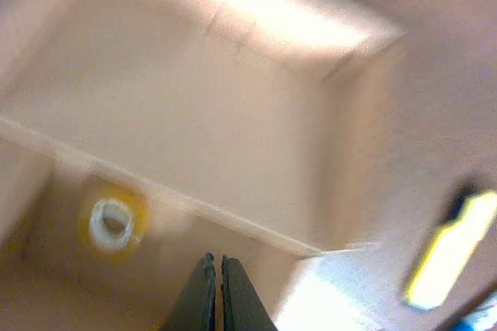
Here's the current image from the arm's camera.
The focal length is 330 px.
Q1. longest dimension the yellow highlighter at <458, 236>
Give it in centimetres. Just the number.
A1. 11.9

